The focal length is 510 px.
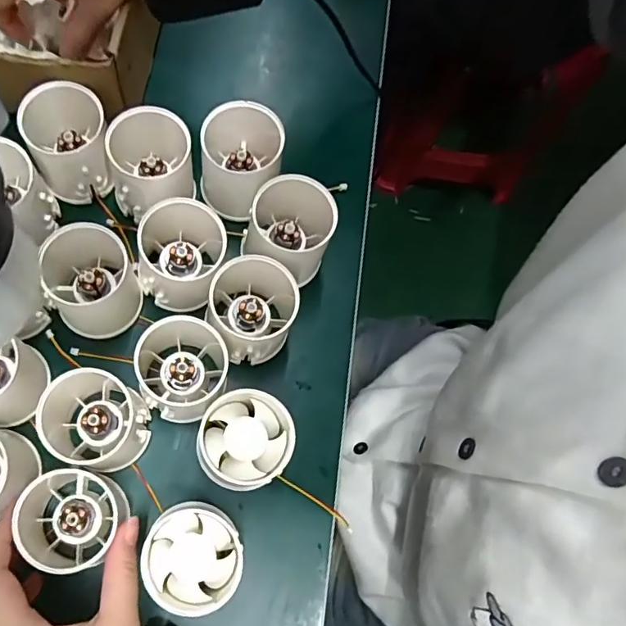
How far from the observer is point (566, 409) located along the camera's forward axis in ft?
0.793

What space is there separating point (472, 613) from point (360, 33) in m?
0.394

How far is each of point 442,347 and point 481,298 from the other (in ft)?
3.516

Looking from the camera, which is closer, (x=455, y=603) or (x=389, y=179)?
(x=455, y=603)

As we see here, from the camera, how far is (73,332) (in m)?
0.308

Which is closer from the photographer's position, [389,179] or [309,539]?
[309,539]

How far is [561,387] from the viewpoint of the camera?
247 mm

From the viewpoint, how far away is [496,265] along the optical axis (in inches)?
56.97

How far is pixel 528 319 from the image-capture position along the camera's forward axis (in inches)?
11.55

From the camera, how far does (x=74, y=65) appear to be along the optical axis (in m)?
0.303

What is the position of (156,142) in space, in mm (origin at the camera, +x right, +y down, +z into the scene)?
(-109, -114, 353)

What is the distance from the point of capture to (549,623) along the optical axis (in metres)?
0.206

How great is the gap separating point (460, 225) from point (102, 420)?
1247 mm

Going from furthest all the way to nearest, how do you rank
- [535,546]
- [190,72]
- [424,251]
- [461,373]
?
[424,251]
[190,72]
[461,373]
[535,546]

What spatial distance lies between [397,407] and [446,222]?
39.34 inches

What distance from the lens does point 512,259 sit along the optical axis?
1.435 metres

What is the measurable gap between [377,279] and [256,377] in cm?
117.9

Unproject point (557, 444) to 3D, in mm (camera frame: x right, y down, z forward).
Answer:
(107, 61, 241)

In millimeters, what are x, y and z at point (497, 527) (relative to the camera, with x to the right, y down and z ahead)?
(84, 102, 241)

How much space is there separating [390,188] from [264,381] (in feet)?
3.414

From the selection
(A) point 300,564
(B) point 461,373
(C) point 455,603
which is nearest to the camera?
(C) point 455,603

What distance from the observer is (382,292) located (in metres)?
1.510
